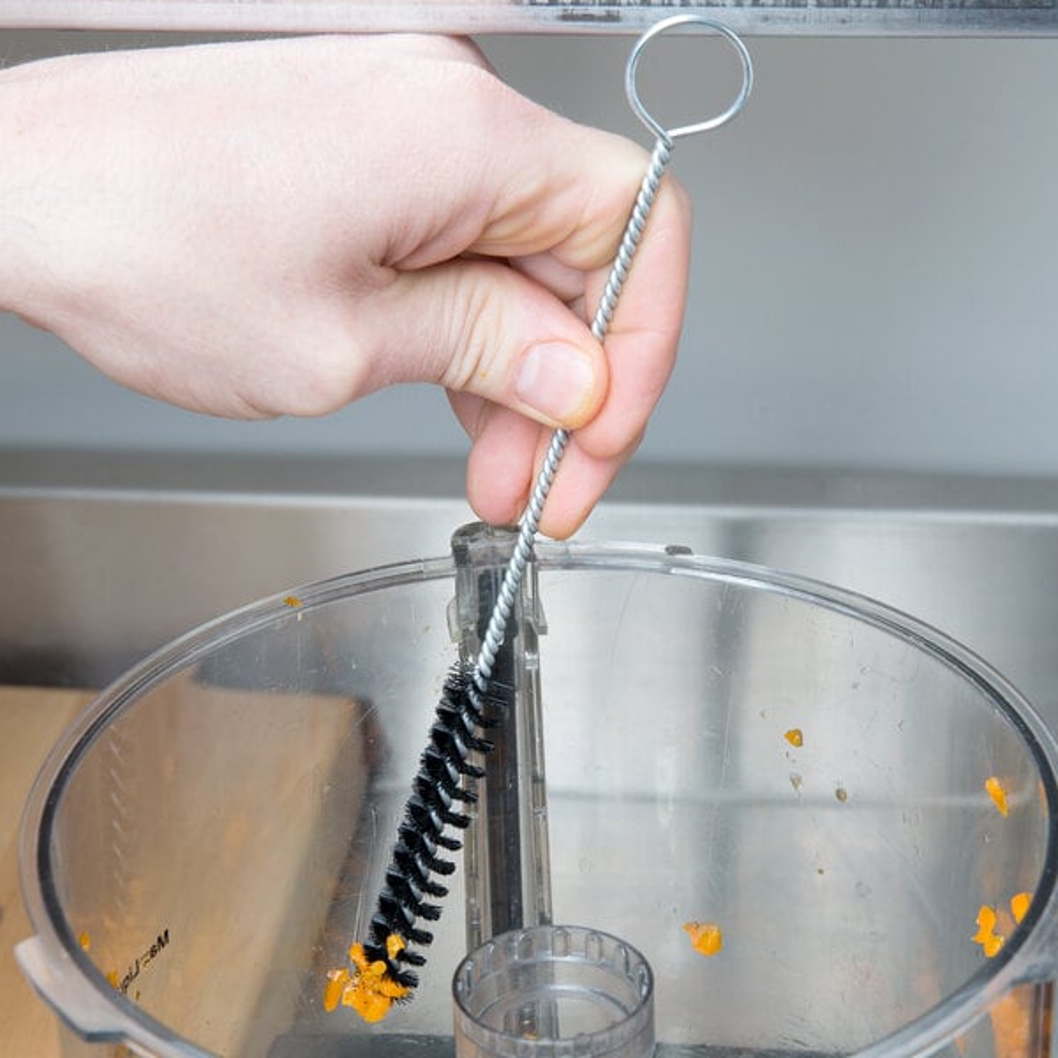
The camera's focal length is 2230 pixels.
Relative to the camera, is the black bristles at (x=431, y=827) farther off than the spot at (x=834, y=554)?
No.
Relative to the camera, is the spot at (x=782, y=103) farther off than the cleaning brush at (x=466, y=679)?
Yes.
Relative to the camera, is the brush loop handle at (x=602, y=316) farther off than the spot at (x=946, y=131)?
No.
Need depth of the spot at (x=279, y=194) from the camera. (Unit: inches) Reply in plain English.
It's 16 in away.
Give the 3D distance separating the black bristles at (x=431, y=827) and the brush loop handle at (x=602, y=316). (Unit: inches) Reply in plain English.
It comes to 4 in.
